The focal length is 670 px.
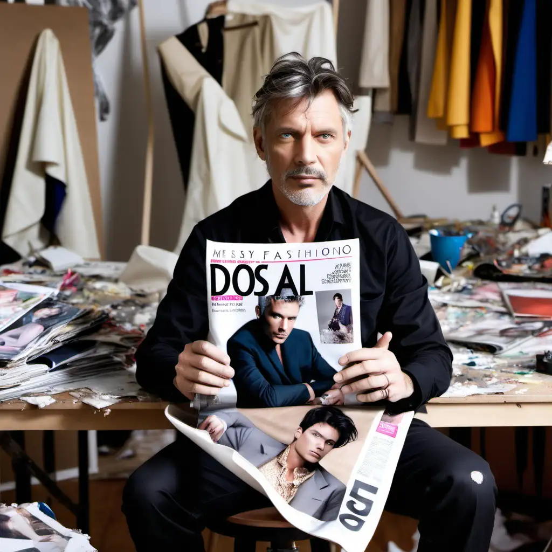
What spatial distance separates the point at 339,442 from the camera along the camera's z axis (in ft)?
3.31

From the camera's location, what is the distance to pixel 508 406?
3.65 feet

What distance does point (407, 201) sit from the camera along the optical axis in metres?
3.41

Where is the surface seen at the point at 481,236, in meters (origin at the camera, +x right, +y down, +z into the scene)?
(0.71, -0.14, 2.29)

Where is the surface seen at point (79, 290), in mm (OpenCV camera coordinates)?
(-530, 40, 1793)

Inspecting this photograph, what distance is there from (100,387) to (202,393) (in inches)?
9.0

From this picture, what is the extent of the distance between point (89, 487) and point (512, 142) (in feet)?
7.45

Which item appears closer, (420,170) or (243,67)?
(243,67)

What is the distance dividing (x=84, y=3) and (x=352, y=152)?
1.43 meters

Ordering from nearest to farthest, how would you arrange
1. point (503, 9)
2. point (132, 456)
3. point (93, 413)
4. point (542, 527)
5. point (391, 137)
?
point (93, 413) → point (542, 527) → point (132, 456) → point (503, 9) → point (391, 137)

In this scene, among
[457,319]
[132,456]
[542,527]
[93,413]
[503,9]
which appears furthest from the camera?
[503,9]

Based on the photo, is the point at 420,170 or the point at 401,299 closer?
the point at 401,299

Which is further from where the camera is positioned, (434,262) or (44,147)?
(44,147)

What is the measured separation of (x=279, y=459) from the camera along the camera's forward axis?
99cm

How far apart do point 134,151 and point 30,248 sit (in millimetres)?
851

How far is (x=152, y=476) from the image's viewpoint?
104 cm

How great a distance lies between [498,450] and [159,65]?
7.49ft

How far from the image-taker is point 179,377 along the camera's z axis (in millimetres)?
1058

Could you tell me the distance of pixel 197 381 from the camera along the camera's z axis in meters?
1.03

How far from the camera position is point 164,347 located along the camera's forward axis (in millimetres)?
1135

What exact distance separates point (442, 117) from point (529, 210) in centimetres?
83

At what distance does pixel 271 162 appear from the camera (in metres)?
1.17

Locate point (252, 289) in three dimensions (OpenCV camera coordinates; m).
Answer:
(-0.04, 0.02, 1.04)
